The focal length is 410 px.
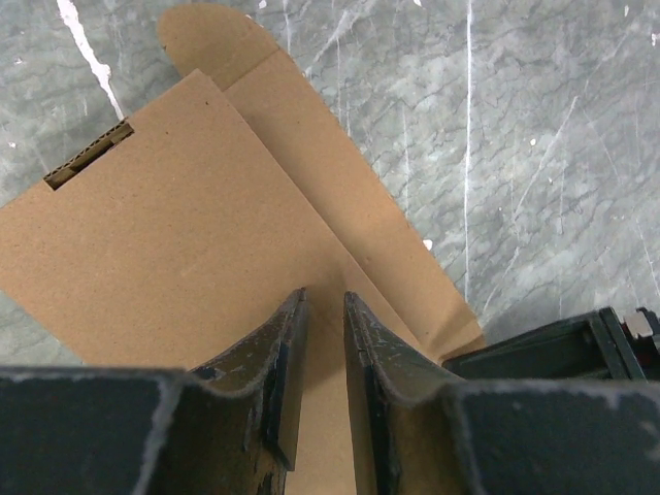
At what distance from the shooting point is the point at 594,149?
26.5 centimetres

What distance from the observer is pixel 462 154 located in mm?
231

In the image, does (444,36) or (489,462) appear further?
(444,36)

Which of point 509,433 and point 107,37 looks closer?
point 509,433

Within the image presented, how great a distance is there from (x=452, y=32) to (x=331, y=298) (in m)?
0.17

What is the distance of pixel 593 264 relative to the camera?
0.896 ft

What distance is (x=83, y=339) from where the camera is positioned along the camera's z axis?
0.15 m

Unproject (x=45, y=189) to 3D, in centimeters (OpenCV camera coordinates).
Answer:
(-10.1, -2.2, 14.3)

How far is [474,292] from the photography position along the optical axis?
24.1 cm

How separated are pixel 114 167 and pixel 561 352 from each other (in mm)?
199

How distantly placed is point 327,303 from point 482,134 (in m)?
0.14

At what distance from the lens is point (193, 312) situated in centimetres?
14.5

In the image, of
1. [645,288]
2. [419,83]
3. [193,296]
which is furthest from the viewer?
[645,288]

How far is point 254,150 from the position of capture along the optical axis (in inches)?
6.02

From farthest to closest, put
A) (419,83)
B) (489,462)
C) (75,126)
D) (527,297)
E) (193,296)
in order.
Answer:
1. (527,297)
2. (419,83)
3. (75,126)
4. (193,296)
5. (489,462)

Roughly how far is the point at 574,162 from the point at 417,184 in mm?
120

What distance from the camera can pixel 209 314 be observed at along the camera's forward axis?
14.6 cm

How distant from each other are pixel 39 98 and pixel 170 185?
0.07 meters

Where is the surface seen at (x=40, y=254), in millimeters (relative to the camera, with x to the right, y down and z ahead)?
(-103, 1, 143)

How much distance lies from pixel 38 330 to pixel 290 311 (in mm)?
117

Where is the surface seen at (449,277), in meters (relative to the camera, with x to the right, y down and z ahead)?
(0.068, 0.016, 0.228)

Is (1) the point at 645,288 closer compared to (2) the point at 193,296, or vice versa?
(2) the point at 193,296

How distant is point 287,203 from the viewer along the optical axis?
0.515 ft
